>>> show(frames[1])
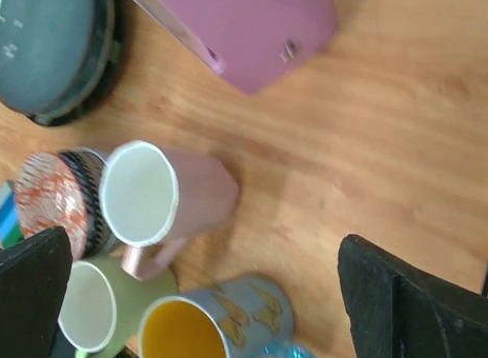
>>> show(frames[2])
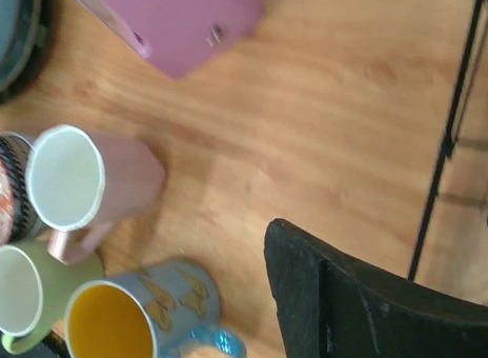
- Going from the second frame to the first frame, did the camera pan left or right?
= left
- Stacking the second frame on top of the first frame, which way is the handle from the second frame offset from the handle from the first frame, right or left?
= left
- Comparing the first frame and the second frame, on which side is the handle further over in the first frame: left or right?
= right
